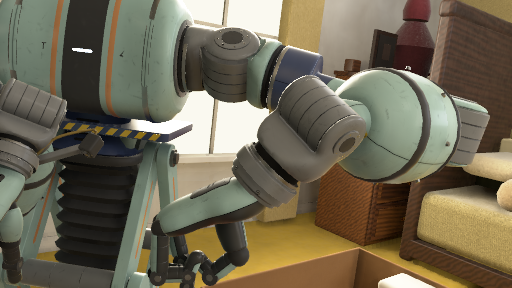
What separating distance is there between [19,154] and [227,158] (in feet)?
9.834

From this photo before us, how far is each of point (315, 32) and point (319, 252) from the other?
1824mm

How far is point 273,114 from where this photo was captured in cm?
40.8

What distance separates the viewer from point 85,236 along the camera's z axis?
2.636 ft

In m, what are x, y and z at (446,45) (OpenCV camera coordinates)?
(1.345, -0.696, 3.157)

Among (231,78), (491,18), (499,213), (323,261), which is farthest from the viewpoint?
(491,18)

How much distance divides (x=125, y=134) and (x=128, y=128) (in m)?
0.012

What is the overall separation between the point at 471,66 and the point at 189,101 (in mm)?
2161

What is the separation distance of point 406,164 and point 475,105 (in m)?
0.236

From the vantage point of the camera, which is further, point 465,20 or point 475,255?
point 465,20

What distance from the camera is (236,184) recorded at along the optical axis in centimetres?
39.5

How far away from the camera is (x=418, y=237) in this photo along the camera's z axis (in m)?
3.389

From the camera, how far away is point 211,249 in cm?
320.0

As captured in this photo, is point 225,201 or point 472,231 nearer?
point 225,201

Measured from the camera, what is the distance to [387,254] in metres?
3.515

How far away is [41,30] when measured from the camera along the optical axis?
703 mm

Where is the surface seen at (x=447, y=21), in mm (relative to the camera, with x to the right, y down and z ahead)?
(1347, -862, 3145)

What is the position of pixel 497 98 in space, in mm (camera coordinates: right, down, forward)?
(2064, -389, 3821)

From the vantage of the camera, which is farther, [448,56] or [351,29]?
[351,29]

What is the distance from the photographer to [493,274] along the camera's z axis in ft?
9.573

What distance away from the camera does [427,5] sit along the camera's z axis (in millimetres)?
3840

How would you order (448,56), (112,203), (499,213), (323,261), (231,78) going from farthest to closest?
(448,56), (499,213), (323,261), (112,203), (231,78)

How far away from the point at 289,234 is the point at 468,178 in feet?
5.173
